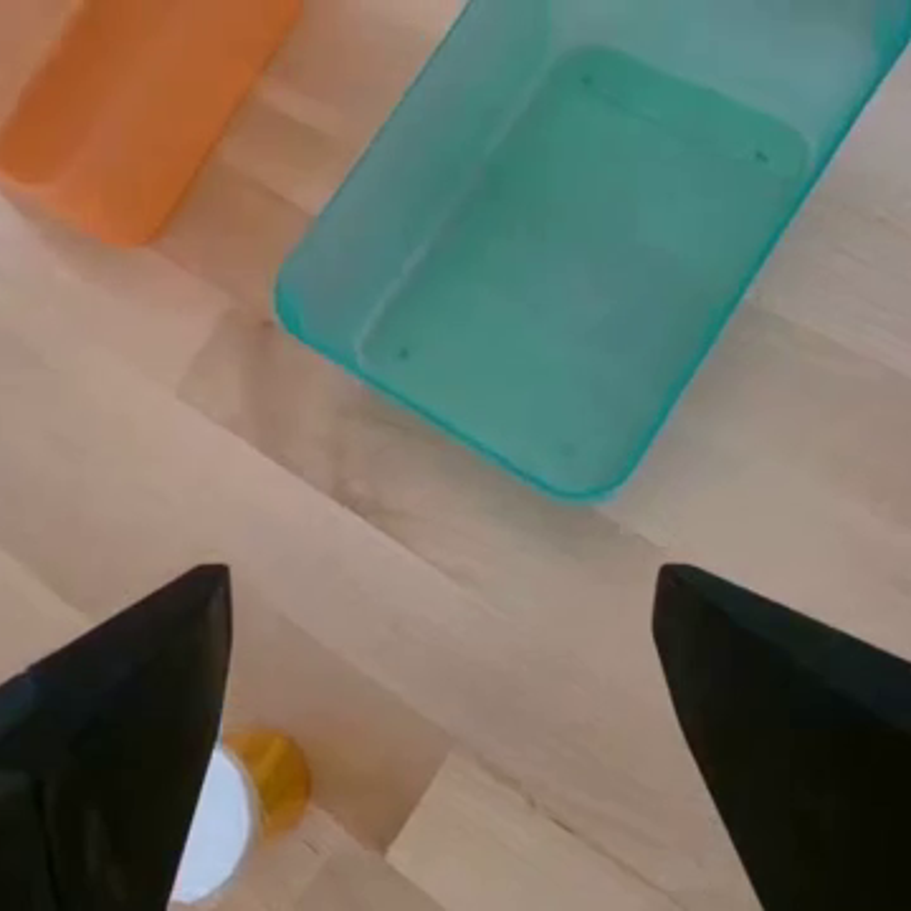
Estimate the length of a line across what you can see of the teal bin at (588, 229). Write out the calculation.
True size: about 14.0 cm
Edge pixels: (431, 58), (758, 267)
Size in the image = sqrt((758 - 431)^2 + (267 - 58)^2) = 388 px
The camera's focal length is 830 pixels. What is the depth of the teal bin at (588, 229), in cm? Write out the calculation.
Depth = focal length * true size / size in the image = 830 * 14.0 / 388 = 29.9 cm
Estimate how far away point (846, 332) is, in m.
0.29
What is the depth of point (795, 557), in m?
0.28
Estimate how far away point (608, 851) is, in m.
0.27
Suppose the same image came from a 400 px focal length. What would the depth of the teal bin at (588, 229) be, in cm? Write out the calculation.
Depth = focal length * true size / size in the image = 400 * 14.0 / 388 = 14.4 cm
